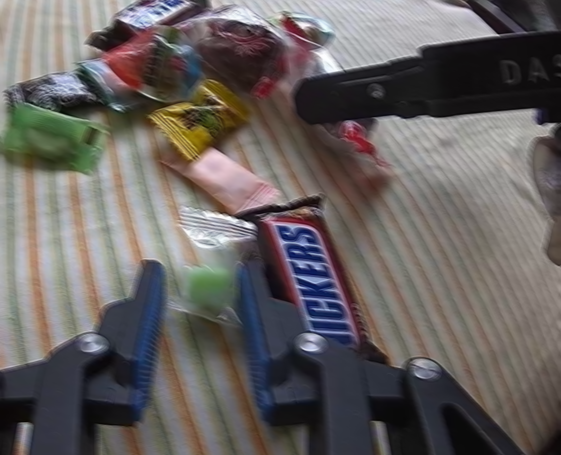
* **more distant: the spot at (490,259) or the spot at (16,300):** spot at (490,259)
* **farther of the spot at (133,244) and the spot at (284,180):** spot at (284,180)
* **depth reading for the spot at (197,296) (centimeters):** 12
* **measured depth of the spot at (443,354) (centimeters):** 15
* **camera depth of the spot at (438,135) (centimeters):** 22
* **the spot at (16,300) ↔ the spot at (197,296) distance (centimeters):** 6
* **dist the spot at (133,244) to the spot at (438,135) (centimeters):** 19
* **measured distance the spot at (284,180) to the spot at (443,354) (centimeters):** 11
